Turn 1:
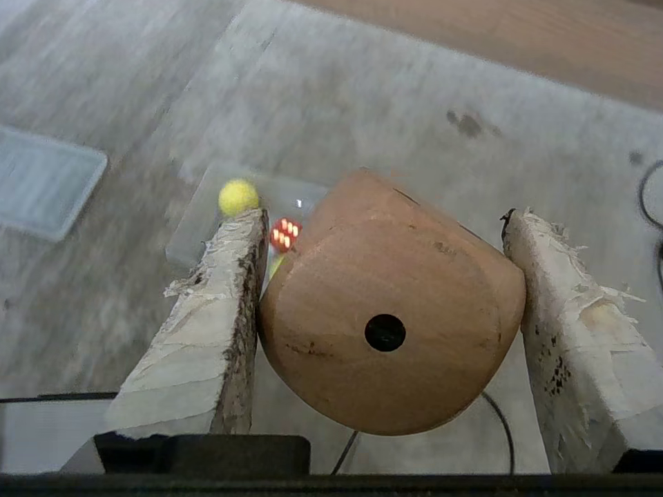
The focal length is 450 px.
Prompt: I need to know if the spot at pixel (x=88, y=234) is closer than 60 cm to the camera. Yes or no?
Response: No.

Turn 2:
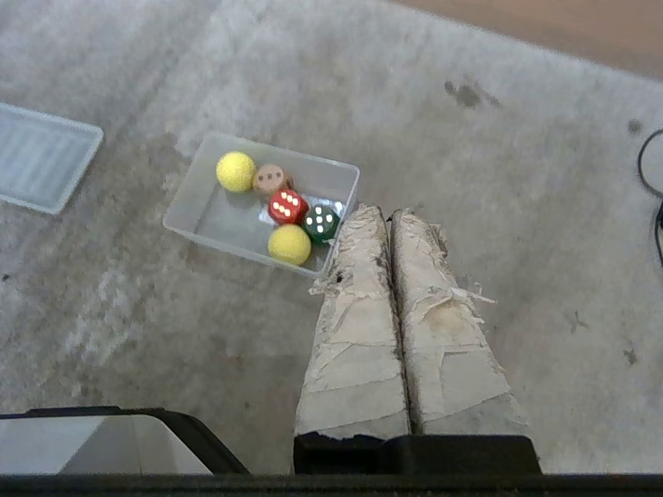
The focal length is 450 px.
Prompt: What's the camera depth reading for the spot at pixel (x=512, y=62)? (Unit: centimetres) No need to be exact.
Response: 80

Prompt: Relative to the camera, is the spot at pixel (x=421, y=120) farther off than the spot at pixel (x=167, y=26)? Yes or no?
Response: No.

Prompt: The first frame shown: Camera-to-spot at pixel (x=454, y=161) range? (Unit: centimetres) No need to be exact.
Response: 77

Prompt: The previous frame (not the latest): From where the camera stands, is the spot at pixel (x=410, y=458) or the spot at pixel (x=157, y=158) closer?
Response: spot at pixel (x=410, y=458)

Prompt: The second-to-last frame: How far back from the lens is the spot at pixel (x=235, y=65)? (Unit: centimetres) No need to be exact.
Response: 91

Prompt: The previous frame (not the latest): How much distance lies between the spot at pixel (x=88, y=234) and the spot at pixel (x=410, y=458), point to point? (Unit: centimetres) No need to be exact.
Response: 66

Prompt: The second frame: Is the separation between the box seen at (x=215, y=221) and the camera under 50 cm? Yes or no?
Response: No.

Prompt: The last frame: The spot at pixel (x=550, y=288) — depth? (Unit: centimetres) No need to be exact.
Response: 65

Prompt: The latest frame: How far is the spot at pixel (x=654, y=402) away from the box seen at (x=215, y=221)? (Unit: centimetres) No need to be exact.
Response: 71

